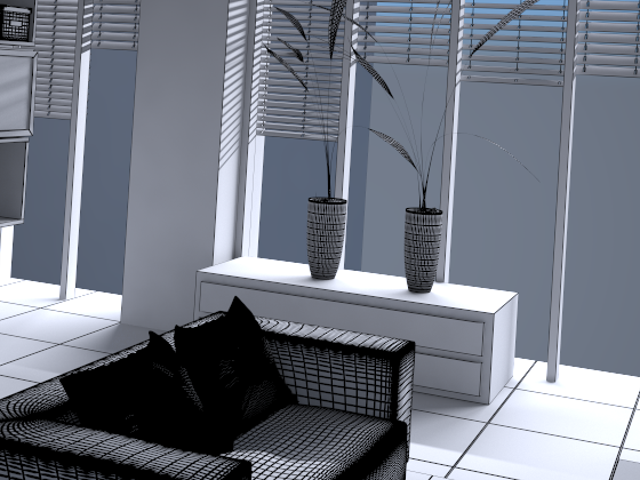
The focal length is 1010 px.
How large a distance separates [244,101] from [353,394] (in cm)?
263

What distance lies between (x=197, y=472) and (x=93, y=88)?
10.7m

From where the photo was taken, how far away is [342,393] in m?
3.97

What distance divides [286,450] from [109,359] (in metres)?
0.68

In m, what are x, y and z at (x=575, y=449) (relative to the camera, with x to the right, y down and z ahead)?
(1.12, 0.90, 4.60)

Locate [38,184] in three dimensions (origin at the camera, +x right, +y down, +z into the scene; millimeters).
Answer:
(-3383, -676, 12266)

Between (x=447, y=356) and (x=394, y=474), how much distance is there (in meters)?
1.53

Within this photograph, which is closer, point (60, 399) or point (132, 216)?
point (60, 399)

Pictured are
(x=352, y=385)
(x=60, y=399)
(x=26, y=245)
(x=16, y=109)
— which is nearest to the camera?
(x=60, y=399)

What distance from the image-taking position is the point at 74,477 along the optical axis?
9.00ft

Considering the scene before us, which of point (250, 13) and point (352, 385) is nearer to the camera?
point (352, 385)

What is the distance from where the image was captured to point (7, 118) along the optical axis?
4.63 meters

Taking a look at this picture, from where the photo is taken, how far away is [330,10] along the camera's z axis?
5.40m

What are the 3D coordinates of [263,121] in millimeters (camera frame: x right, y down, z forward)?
(-350, -728, 6210)

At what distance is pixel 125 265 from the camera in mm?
6243

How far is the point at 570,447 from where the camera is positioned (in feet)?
15.2

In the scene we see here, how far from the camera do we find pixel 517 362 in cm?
592

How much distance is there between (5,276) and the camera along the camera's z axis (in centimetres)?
727

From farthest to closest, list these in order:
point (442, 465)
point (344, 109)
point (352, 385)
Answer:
point (344, 109)
point (442, 465)
point (352, 385)

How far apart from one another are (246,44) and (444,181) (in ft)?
4.83

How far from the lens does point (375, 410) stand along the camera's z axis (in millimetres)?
3933

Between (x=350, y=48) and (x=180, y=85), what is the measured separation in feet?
3.41
